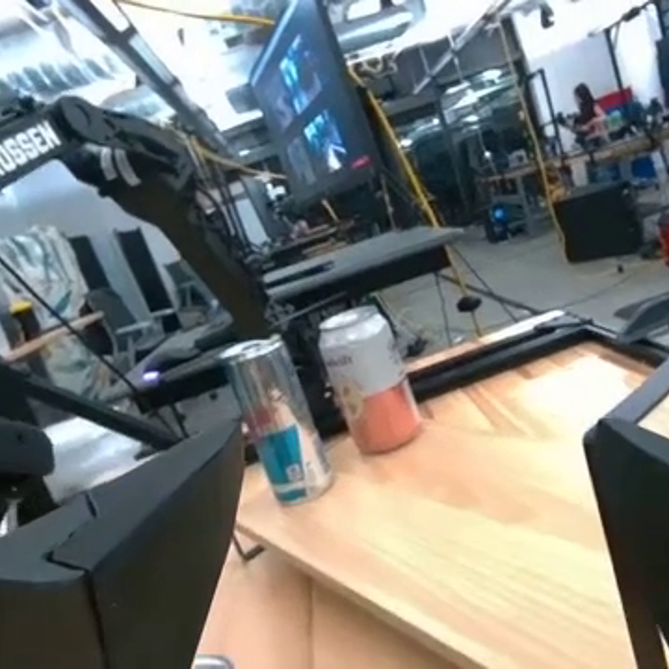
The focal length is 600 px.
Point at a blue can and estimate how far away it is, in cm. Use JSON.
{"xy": [275, 426], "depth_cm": 48.1}
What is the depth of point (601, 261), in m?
4.189
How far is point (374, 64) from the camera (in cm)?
490.4
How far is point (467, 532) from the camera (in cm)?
38.7
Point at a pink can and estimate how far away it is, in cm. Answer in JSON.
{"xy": [372, 380], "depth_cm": 52.4}
